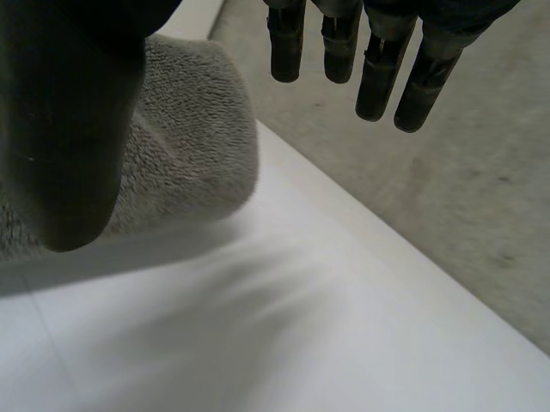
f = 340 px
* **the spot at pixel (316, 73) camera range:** 67.9 cm.
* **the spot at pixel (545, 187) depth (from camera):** 47.7 cm.
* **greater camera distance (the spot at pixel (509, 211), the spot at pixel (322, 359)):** The spot at pixel (509, 211).
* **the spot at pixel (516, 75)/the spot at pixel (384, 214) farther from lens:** The spot at pixel (384, 214).
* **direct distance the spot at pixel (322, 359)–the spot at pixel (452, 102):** 47.9 cm.
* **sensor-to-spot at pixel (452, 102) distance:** 54.1 cm.
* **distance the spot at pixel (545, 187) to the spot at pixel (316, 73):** 43.3 cm.
